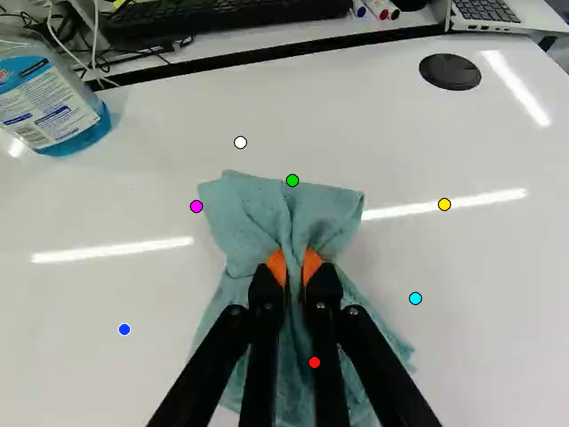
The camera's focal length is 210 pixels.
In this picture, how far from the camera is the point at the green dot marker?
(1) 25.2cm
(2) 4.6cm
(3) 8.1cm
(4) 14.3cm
1
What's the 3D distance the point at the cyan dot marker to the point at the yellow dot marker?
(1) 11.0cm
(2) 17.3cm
1
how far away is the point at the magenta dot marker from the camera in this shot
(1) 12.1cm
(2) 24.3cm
2
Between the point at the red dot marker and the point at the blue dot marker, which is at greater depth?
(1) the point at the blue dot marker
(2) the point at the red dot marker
1
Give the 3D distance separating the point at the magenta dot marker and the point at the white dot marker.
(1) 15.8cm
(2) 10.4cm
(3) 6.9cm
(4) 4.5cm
2
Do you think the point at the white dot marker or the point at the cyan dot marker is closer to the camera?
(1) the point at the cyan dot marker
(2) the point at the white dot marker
1
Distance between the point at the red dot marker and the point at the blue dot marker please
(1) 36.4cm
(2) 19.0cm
2
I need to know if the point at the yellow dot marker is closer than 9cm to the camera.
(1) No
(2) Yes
1
